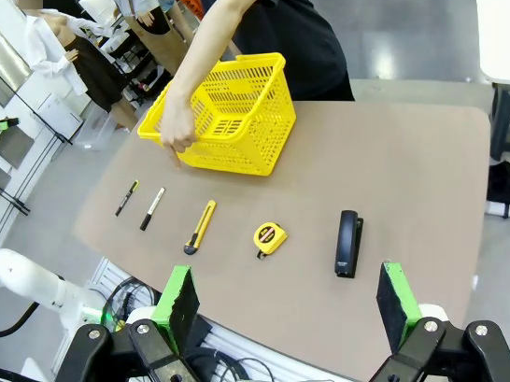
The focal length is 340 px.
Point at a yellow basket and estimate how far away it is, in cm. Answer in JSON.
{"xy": [241, 132], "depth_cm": 63.9}
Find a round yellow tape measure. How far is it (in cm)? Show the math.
Location: (268, 237)
Edges: (258, 247), (280, 226)
Apparent span = √((280 - 258)² + (247 - 226)²) = 30 px
Actual span ≈ 6.2 cm
Distance from the camera = focal length × actual span / apparent span = 340 × 6.2 / 30 = 70.3 cm
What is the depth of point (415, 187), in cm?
63.0
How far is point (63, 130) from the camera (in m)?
3.48
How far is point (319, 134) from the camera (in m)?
0.81
